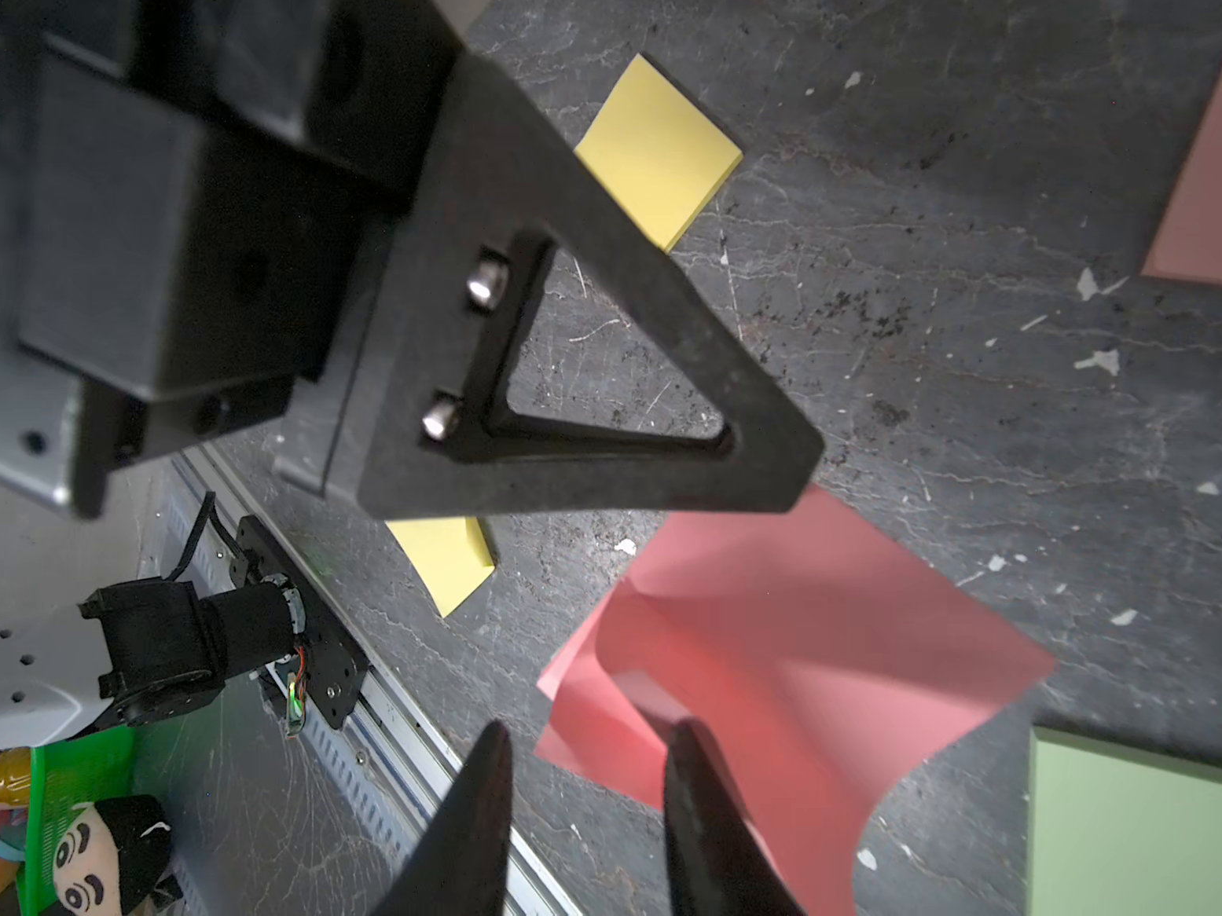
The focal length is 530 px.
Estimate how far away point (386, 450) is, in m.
0.084
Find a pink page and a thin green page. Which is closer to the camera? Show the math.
Pink page: at (911, 655), depth ~ 10.3 cm
Thin green page: at (1157, 835), depth ~ 17.1 cm
Compare the depths: 10.3 < 17.1
Answer: pink page
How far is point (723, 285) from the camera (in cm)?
24.6
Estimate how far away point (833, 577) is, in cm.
10.5
